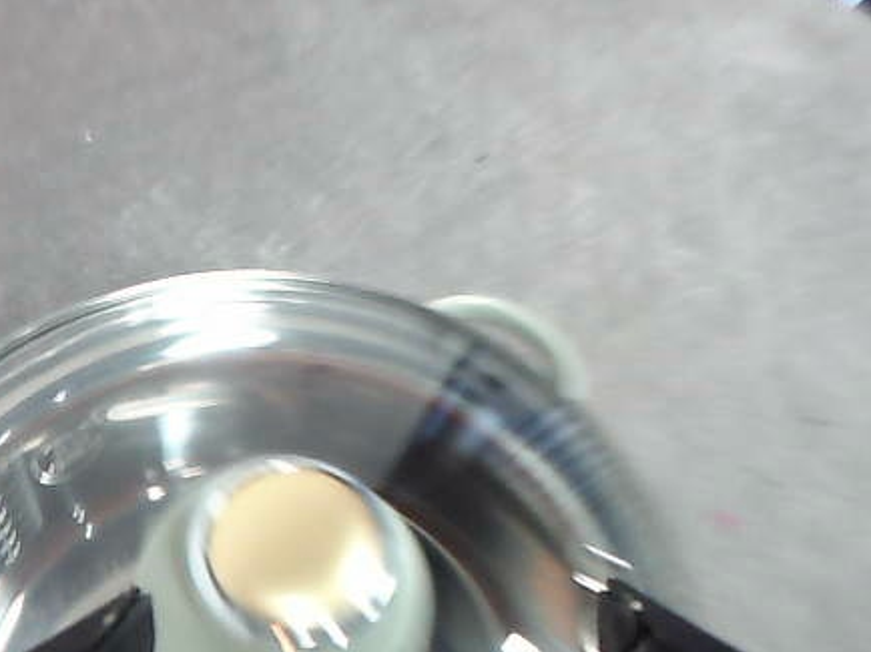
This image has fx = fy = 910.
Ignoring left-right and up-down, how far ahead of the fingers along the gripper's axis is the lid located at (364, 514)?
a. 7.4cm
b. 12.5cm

a

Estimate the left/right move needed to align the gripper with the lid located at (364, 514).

left: 0.3cm

